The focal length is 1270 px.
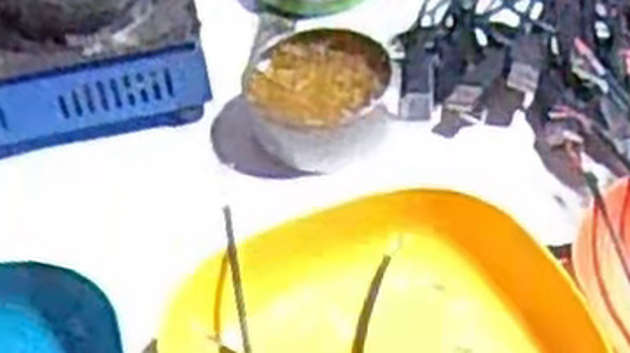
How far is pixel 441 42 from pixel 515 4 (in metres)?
0.040

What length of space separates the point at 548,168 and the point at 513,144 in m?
0.020

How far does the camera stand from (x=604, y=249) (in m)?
0.457

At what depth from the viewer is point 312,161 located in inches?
20.86

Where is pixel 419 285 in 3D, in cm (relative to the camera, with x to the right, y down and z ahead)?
(3.9, 4.1, 47.8)

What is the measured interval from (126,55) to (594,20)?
202mm

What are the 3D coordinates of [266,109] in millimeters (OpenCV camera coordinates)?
(-20, -29, 546)

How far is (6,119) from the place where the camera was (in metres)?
0.544

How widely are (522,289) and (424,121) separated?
0.380 ft

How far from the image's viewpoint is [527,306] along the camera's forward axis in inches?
17.58

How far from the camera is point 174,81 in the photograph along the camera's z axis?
0.548 meters

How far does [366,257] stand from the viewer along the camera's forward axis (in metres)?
0.476

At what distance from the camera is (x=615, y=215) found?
0.469 metres

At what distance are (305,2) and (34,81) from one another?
0.138 metres

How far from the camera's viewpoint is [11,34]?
0.550m

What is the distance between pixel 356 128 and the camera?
21.06 inches

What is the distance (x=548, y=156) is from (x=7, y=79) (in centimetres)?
22.5

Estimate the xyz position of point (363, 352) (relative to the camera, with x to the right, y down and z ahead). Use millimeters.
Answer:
(17, 63, 455)
